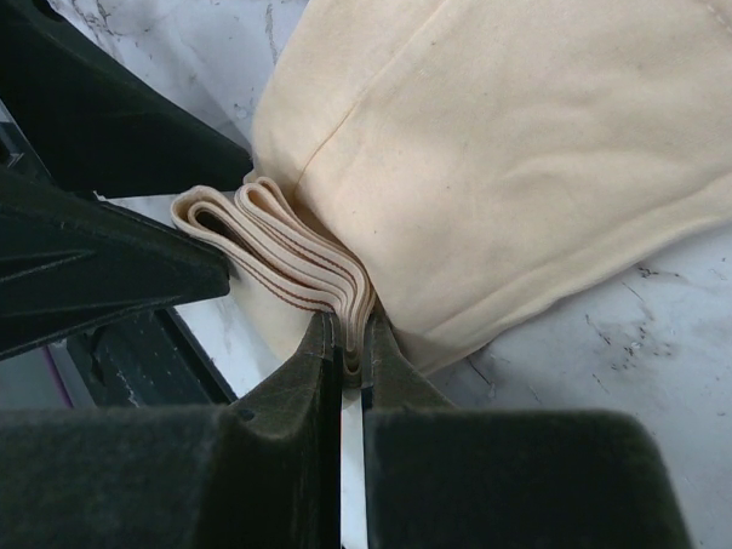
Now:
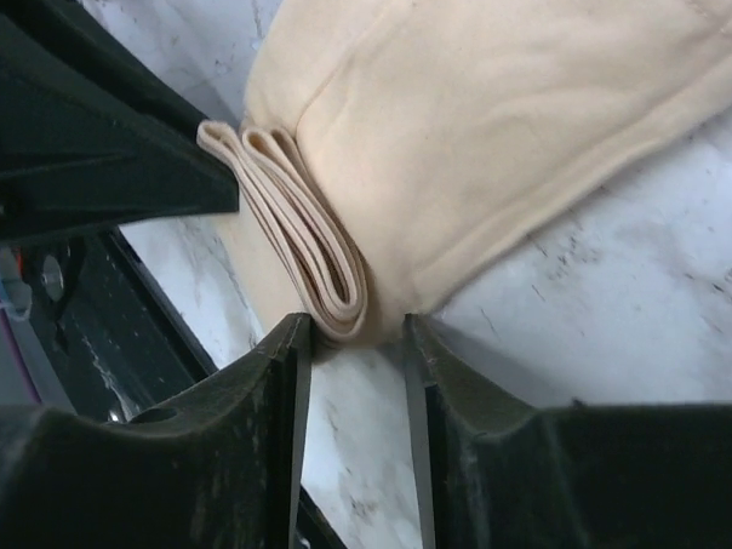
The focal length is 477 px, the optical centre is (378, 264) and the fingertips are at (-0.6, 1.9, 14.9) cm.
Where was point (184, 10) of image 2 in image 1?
[200, 50]
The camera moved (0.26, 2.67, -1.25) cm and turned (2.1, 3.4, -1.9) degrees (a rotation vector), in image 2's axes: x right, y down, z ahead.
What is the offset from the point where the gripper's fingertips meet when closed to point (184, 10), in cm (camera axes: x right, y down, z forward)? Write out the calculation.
Match in image 1: (200, 50)
Lens distortion: small
With the camera's turn undone = (200, 50) rotated by (-2.1, -3.4, 1.9) degrees = (177, 60)
Disparity in y = 60 - 10 = 50 px
Pixels from centre = 60 - 264 = -204 px
Depth = (focal length * move down - pixels from centre * move ahead) / disparity = (477 * 2.67 - (-204) * (-1.25)) / 50 = (1273.59 - 255) / 50 = 1018.59 / 50 = 20.4 cm
Right of the camera: about -8.4 cm
Down from the camera: about -11.0 cm
From the fingertips = (right, down, depth) - fingertips = (-8.4, -11.0, 20.4) - (-0.6, 1.9, 14.9) = (-7.8, -12.9, 5.5) cm
If I closed now, would that point be between the fingertips? no
